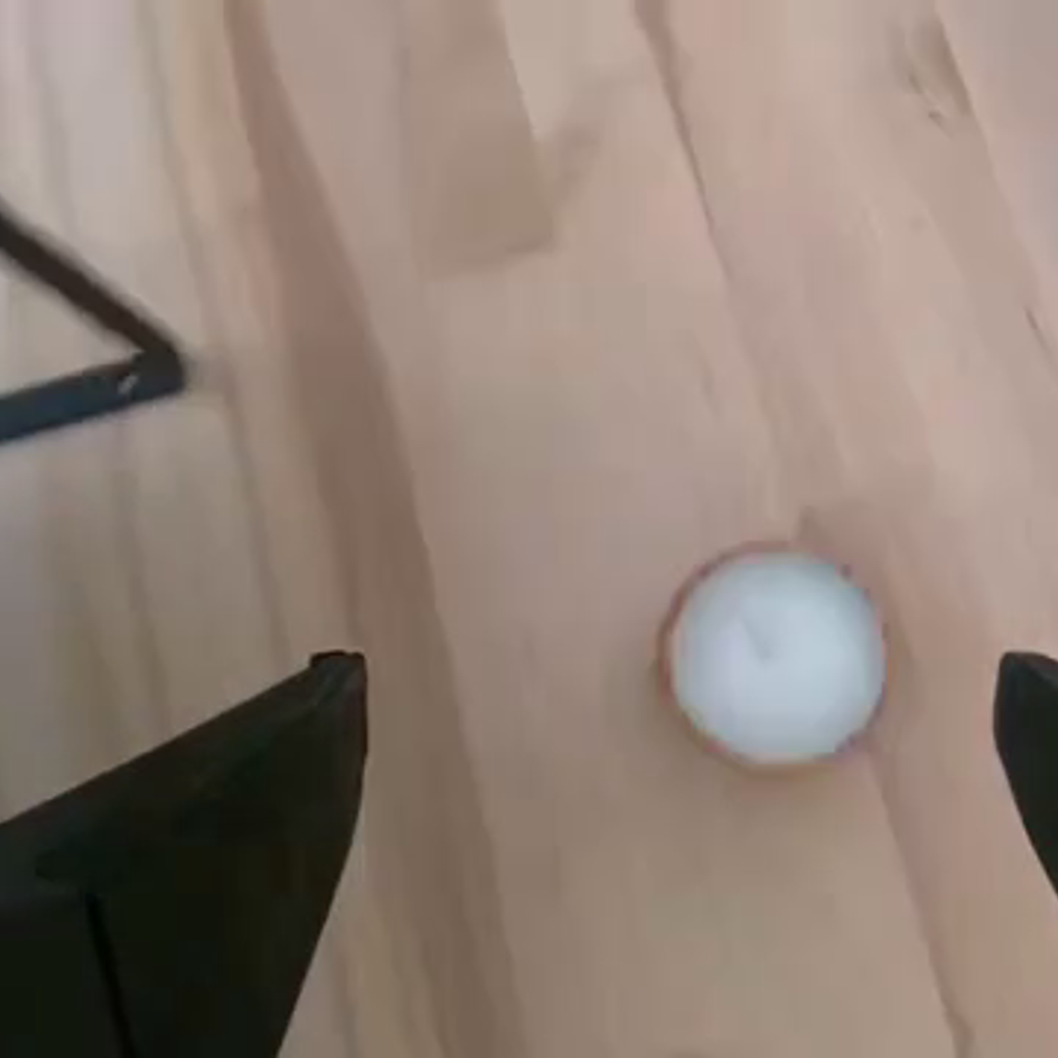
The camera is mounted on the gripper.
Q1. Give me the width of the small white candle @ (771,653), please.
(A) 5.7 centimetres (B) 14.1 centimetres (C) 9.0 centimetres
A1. A

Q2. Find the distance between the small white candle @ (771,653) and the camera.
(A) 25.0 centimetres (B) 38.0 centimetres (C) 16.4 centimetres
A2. A

